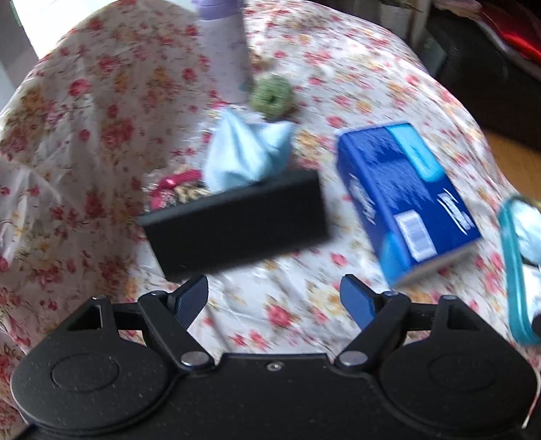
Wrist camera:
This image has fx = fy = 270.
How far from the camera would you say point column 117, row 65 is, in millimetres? about 259 mm
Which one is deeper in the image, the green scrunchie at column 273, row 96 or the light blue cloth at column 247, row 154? the green scrunchie
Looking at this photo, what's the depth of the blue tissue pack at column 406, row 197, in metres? about 0.218 m
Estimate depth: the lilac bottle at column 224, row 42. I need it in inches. about 12.2 in
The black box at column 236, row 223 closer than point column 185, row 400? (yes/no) no
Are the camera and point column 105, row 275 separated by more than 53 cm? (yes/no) no
